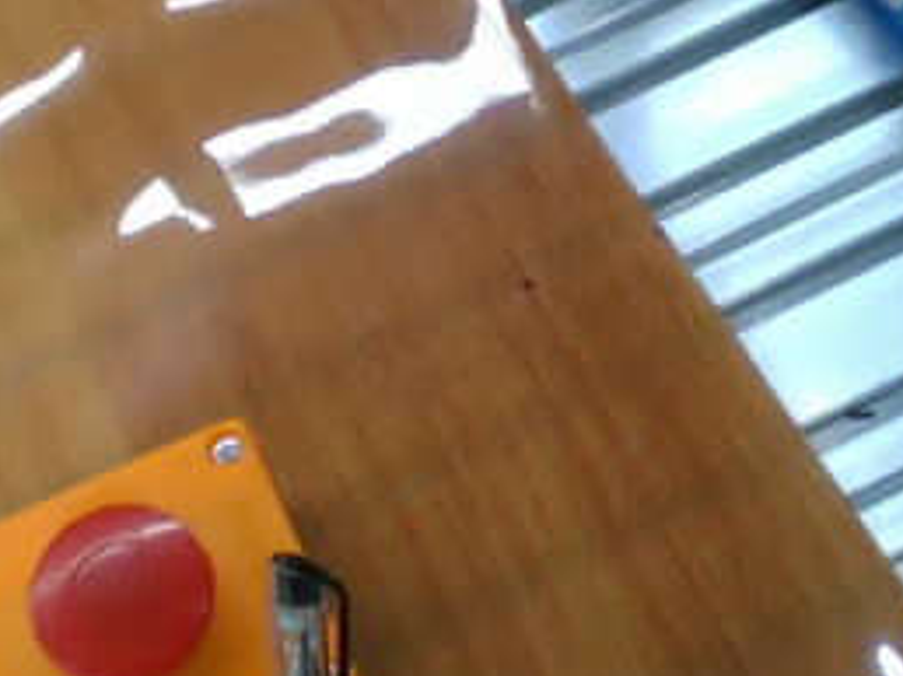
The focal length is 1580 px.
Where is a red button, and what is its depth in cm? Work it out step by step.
Location: (124, 576)
Edges: (33, 597), (211, 597)
Apparent size = 211 - 33 = 178 px
True size ≈ 3.7 cm
Distance from the camera = focal length * true size / apparent size = 1580 * 3.7 / 178 = 32.8 cm
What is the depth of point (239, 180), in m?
0.468
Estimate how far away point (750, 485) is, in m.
0.412
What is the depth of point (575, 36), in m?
0.478
